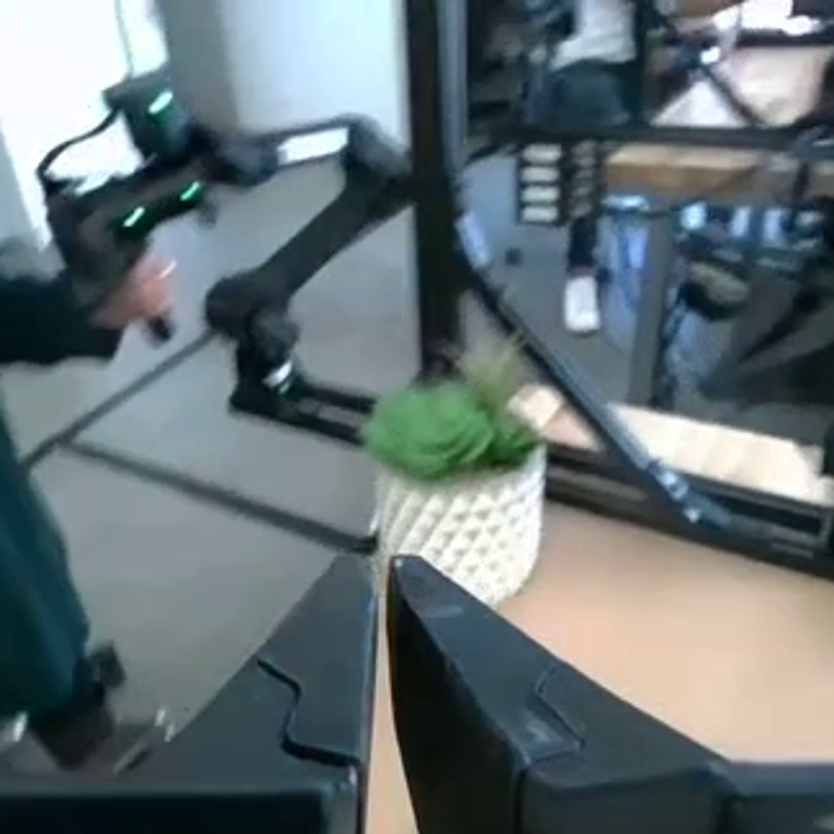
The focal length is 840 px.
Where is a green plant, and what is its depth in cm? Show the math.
Pixel: (449, 433)
Opposite edges: (367, 447), (509, 408)
Size in pixels = sqrt((509 - 367)^2 + (447 - 408)^2) = 147 px
True size ≈ 11.4 cm
Distance from the camera = focal length * true size / size in pixels = 840 * 11.4 / 147 = 65.1 cm
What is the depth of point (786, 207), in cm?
153.4
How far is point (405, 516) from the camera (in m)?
0.667
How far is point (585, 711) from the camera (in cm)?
6.7
